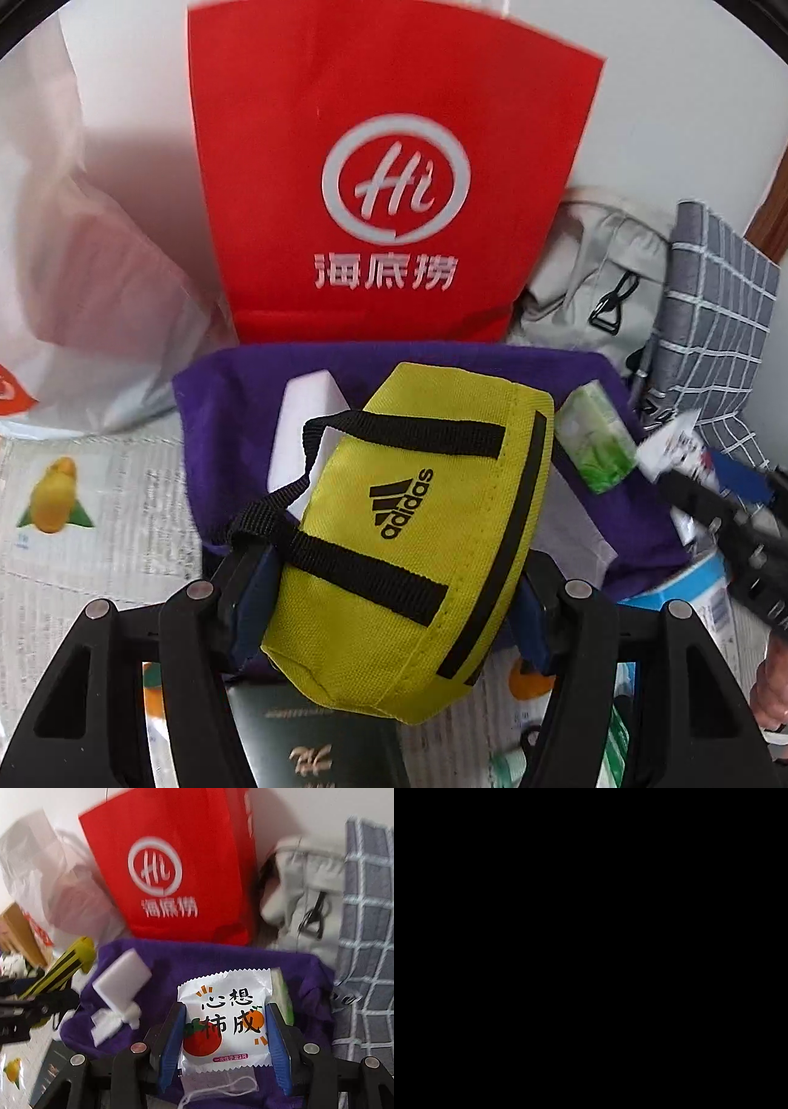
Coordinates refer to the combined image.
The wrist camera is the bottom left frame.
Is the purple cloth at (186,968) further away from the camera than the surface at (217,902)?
Yes.
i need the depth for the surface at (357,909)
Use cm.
15.1 cm.
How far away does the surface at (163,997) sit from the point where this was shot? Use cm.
30.0 cm.
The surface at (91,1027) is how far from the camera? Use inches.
10.8 in.
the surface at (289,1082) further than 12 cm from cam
No.
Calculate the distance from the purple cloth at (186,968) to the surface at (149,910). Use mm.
109 mm.
